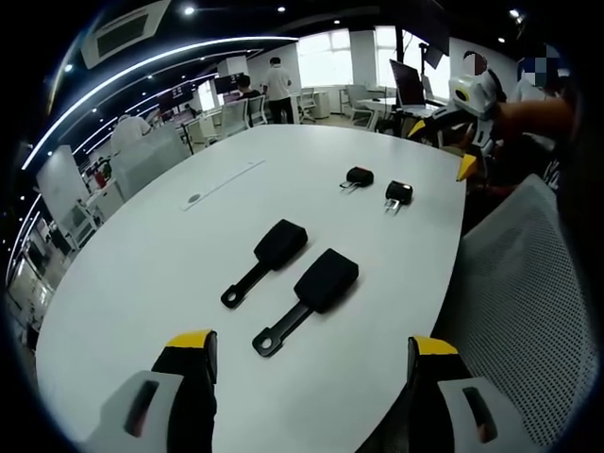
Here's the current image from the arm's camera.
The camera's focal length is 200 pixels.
Tell me how far into the scene pixel (327, 327) sits, measured from the camera. In mm, please. Just the number.
216
Pixel (399, 149) and pixel (245, 385): which one is nearer to the camera?
pixel (245, 385)
Work out how far pixel (374, 84) is from the camera's viewpoint. In mm, please. Just the number.
3140
Checking: how far is pixel (263, 365) from my camera right now in mm? Just the number.
189
Say the depth of pixel (165, 192). In mm, please. Just the number.
539
Distance of pixel (165, 192) relative to pixel (374, 84) in mm? Just the number.
4450
Find the depth of pixel (329, 161). In mm, please. Just the number.
504
